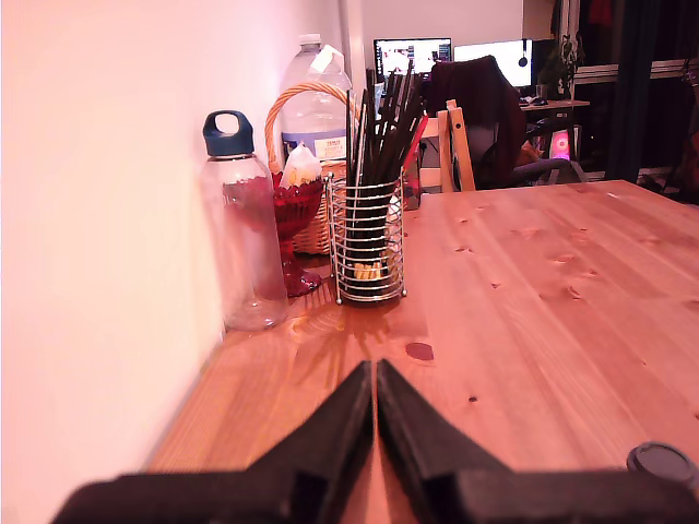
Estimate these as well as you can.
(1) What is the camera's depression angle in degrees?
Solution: 20°
